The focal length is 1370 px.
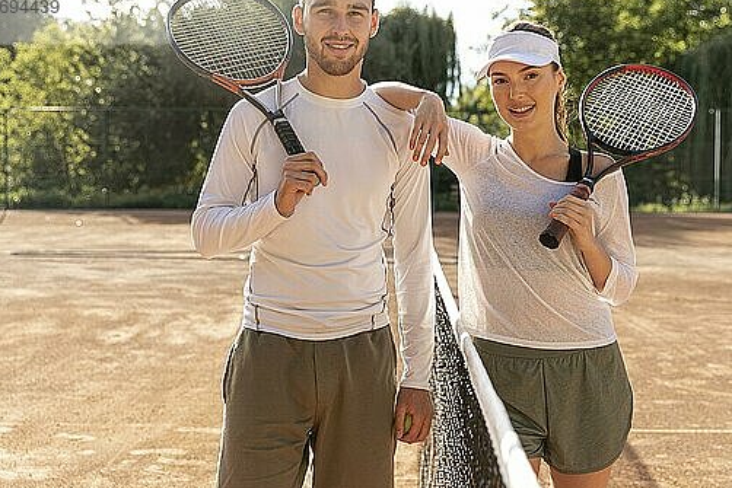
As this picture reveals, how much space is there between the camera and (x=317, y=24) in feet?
7.96

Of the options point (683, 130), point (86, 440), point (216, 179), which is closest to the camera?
point (216, 179)

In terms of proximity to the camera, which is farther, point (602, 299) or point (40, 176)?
point (40, 176)

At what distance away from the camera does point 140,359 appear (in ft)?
22.6

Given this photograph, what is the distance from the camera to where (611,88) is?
302 centimetres

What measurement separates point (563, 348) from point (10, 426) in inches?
127

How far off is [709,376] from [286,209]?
15.0 ft

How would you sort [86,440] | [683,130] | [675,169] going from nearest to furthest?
1. [683,130]
2. [86,440]
3. [675,169]

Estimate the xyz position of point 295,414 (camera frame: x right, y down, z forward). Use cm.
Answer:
(-13, 31, 246)

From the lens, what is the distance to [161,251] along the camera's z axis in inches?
521

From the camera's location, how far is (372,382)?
2503 millimetres

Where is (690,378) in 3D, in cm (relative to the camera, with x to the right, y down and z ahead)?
(153, 63, 642)

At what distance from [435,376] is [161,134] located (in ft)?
62.7

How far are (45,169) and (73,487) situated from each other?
17.8 m

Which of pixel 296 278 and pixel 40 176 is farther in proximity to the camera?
pixel 40 176

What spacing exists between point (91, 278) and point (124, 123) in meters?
11.7

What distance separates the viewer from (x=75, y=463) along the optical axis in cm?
472

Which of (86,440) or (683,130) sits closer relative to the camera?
(683,130)

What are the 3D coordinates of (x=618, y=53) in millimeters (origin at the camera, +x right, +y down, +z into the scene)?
(4534, -3423, 24389)

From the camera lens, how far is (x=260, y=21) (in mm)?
2763

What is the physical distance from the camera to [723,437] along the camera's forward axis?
5.22 meters

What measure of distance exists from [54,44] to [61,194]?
14.2 feet

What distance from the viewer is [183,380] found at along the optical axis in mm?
6257
